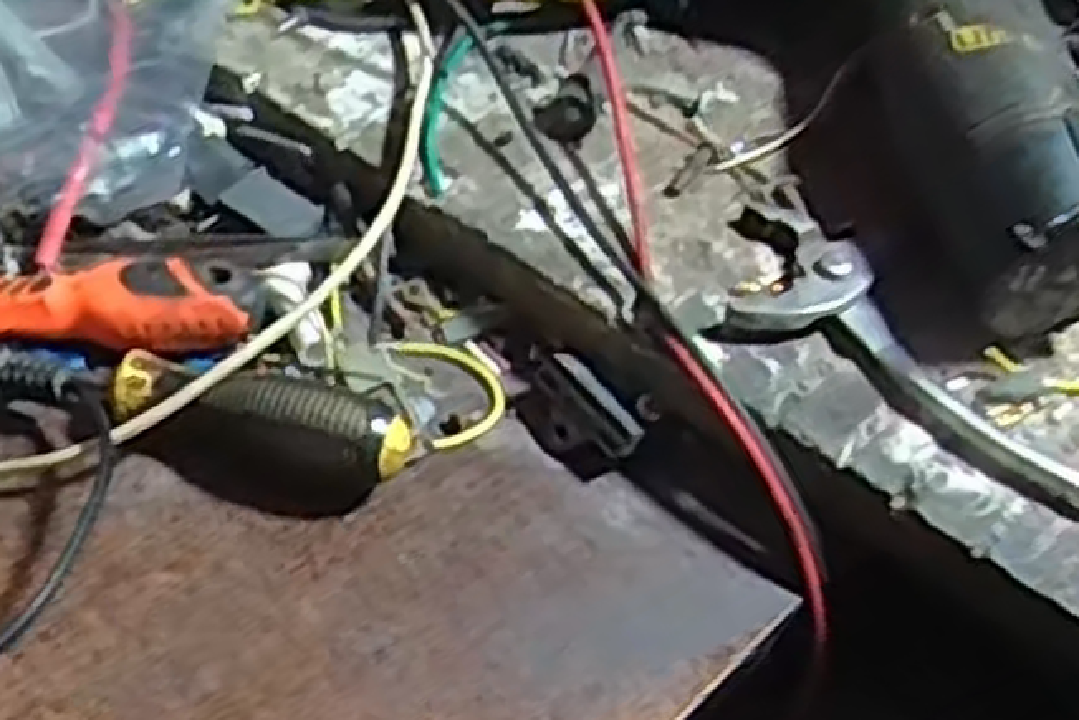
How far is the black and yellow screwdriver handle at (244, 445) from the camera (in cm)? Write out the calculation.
Edge pixels: (108, 400), (412, 461)
Real span ≈ 8.8 cm
Apparent span = √((412 - 108)² + (461 - 400)²) = 310 px
Focal length ≈ 1320 px
Depth = focal length × real span / apparent span = 1320 × 8.8 / 310 = 37.5 cm
